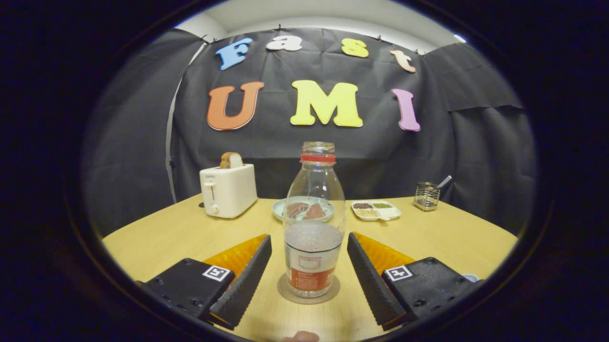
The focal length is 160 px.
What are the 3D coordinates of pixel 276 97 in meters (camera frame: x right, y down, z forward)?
(-0.156, -0.435, 0.636)

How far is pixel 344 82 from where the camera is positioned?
65.0 cm

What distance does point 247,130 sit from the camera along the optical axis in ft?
2.093

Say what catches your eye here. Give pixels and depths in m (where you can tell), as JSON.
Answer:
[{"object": "white toaster", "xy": [229, 189], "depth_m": 0.389}, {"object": "pale round plate", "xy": [279, 208]}, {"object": "small wire basket", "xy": [426, 196]}, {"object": "round brown coaster", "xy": [290, 293], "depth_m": 0.162}, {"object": "small white divided tray", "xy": [387, 212], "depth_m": 0.443}, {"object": "light wooden desk", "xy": [181, 232]}]

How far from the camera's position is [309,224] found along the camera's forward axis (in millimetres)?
123

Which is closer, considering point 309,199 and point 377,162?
point 309,199

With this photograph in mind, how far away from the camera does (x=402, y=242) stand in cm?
28.8

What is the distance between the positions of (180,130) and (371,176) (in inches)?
41.23

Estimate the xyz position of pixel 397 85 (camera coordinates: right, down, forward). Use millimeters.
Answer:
(532, -634, 662)

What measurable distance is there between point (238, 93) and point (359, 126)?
63.0cm

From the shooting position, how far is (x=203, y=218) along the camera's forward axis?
0.377 metres

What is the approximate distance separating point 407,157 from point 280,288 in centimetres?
83.2

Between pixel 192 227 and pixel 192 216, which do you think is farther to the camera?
pixel 192 216

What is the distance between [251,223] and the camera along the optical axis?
0.389m

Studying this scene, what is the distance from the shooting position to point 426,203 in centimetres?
45.6

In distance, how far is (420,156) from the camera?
70.5 cm

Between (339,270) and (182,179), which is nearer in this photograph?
(339,270)

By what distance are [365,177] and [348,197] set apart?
5.17 inches
